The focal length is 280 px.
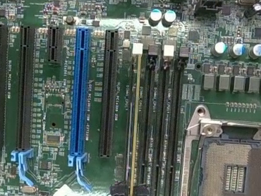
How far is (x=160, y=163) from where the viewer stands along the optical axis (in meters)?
0.203

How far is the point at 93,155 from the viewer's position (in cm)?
20.5

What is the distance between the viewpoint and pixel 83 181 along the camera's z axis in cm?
19.5

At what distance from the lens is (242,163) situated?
0.205 metres

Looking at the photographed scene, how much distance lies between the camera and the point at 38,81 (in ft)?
0.667

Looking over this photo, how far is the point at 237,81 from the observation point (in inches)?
7.87

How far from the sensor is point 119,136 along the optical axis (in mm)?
204

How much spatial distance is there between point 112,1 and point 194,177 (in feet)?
0.464

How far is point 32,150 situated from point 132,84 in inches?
3.52

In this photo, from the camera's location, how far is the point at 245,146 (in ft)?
0.672

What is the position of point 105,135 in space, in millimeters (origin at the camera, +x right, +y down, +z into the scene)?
(-18, 27, 199)

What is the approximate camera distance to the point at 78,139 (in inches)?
7.73

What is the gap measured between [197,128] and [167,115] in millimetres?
24

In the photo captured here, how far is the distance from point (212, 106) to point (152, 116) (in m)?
0.044

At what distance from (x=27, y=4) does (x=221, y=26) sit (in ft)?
0.467

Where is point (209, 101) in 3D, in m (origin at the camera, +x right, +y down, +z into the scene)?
(0.057, 0.003, 0.205)

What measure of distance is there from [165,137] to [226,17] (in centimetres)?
9.6

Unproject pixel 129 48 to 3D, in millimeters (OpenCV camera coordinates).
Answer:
(-1, -36, 203)
